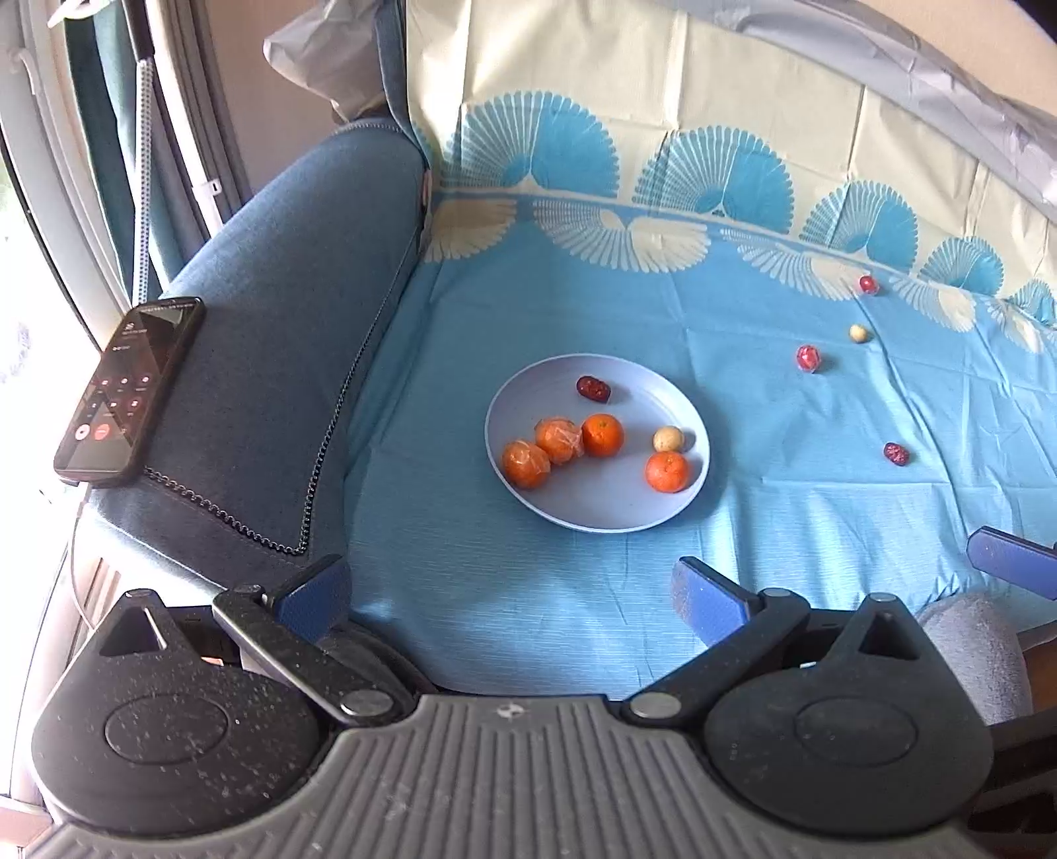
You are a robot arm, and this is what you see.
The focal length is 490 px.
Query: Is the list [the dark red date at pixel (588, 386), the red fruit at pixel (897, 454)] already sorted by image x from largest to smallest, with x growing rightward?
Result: no
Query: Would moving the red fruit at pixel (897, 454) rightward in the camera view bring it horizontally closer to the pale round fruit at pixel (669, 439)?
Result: no
